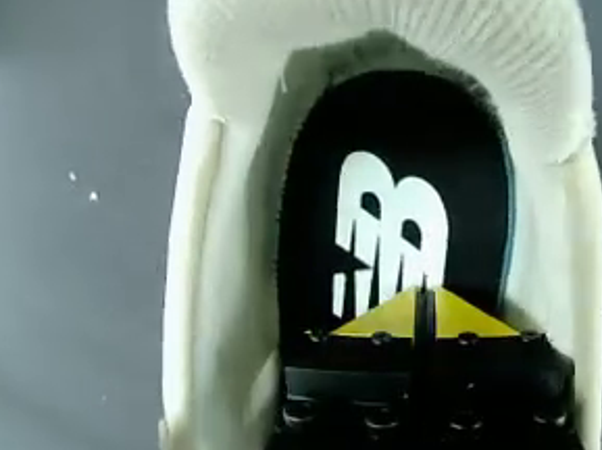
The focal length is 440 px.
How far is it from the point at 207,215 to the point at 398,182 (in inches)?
2.62

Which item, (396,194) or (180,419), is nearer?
(180,419)

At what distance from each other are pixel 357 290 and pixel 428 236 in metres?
0.028

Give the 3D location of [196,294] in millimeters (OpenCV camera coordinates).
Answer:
(-20, 14, 83)

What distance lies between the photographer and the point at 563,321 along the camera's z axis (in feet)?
0.249

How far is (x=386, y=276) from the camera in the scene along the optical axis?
5.23 inches

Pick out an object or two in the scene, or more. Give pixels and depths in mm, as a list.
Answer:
- black insole (386, 184): 130 mm

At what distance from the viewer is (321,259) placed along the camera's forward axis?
0.450 feet

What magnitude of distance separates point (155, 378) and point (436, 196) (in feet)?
0.465

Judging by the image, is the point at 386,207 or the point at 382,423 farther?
the point at 386,207

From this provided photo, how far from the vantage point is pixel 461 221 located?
12.5 centimetres

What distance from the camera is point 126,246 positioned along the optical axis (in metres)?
0.174

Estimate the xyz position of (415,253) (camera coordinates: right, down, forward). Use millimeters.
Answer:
(34, 9, 130)

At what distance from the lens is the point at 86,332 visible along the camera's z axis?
18.7 cm

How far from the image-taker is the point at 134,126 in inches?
6.53

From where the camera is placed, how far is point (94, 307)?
183 millimetres

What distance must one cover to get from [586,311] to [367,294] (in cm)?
7.1

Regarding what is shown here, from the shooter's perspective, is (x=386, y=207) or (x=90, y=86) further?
(x=90, y=86)
